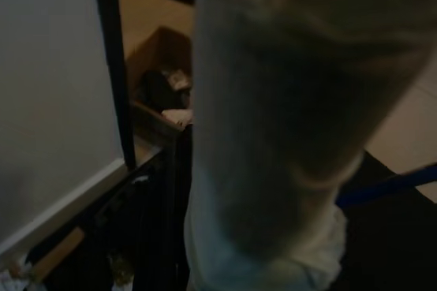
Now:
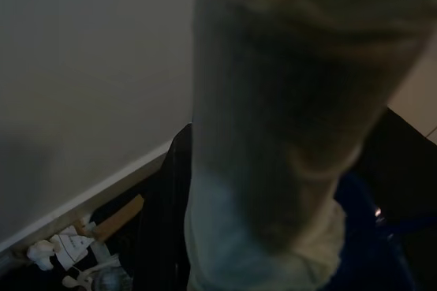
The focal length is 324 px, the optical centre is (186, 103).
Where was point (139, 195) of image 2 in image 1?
[77, 228]
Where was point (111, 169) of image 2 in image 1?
[41, 207]
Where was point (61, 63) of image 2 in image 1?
out of view
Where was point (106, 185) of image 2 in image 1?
[39, 223]
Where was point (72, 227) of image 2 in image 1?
[6, 271]
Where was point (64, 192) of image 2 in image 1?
out of view
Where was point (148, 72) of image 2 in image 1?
[58, 113]
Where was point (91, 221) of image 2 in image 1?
[27, 261]
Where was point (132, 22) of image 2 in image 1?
[26, 72]
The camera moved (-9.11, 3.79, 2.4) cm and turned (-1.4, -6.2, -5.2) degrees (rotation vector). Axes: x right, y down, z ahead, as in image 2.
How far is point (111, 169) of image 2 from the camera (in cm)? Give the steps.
Same point in image 1: (41, 207)
Lens distortion: small
Without the rotation = (41, 207) rotated by (1.4, 6.2, 5.2) degrees = (74, 183)
Disparity in x = 74 - 111 = -37 px
Pixels from centre = 74 - 186 = -112 px
Depth = (focal length · move right - pixels from centre · move ahead) / disparity = (324 · (-9.11) - (-112) · 2.4) / (-37) = (-2951.64 - (-268.8)) / (-37) = -2682.84 / (-37) = 72.5 cm
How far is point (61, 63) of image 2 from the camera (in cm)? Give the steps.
Same point in image 1: out of view, so can't triangulate
Estimated depth ≈ 40.3 cm
